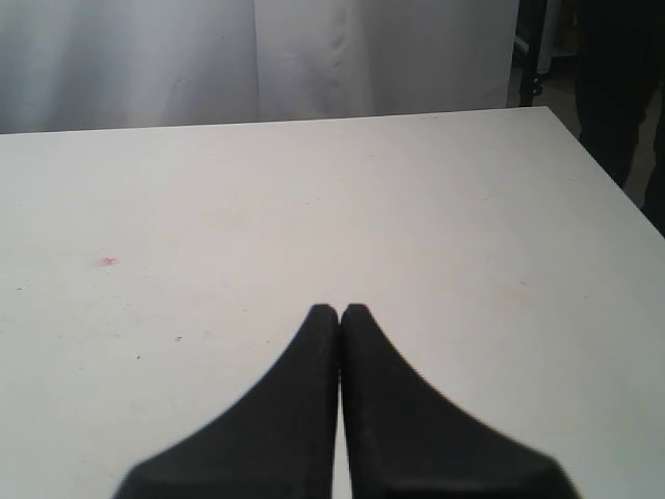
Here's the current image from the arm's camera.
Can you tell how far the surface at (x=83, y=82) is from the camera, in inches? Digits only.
32.5

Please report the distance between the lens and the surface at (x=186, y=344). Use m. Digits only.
0.362

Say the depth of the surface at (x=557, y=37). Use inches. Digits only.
95.3

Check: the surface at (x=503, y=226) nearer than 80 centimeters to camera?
yes

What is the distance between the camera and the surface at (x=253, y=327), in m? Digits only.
0.371

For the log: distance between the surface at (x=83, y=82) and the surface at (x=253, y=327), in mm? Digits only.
643

